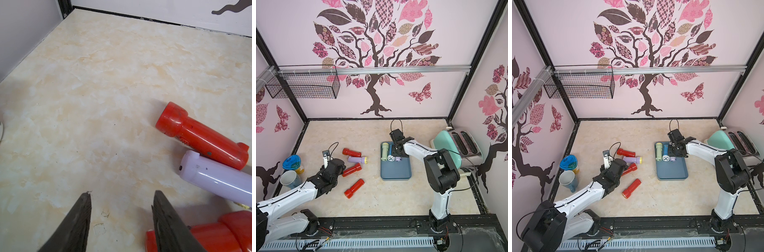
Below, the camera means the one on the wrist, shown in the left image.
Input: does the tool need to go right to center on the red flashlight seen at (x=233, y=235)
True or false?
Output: true
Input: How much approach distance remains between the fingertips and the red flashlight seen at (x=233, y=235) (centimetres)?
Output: 1.2 cm
